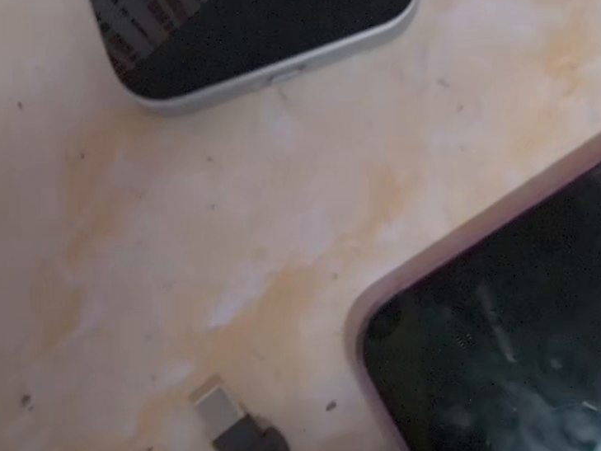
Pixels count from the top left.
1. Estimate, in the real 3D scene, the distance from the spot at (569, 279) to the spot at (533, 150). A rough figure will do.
30 millimetres.
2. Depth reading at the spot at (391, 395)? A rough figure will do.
113 millimetres.
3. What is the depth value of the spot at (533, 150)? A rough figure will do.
123 millimetres.
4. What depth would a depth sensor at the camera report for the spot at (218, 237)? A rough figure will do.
128 millimetres.
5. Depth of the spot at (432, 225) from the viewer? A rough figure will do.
124 millimetres.
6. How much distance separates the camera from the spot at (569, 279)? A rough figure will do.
112 millimetres.
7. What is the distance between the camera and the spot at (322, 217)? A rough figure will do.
127 millimetres.
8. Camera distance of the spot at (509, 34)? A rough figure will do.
128 millimetres.
